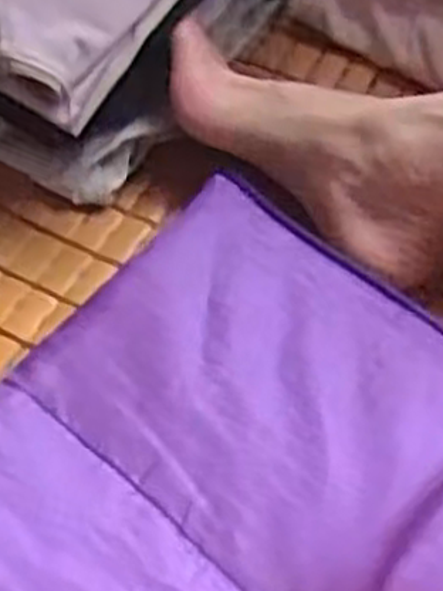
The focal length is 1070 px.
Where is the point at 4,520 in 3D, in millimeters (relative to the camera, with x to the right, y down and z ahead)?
(-98, 101, 474)

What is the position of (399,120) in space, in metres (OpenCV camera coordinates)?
(0.091, -0.089, 0.556)

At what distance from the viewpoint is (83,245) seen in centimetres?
64.5

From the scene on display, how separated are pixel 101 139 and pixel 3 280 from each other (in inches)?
4.02

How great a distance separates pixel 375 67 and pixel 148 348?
282 millimetres

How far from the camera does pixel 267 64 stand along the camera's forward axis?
71.7 centimetres

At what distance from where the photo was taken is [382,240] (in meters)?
0.584

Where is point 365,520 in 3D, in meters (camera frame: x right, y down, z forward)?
(0.064, 0.100, 0.470)

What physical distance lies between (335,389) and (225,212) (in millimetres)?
114

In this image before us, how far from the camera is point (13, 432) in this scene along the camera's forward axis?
49.8 cm

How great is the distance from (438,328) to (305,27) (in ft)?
0.906

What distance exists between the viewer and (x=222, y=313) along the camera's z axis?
522 millimetres

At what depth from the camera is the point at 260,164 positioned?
618mm

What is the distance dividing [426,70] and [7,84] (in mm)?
262

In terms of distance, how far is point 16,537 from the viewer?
0.470 m

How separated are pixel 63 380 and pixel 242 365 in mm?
86

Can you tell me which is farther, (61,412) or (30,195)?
(30,195)

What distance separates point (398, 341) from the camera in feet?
1.689

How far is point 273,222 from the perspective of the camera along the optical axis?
555 mm
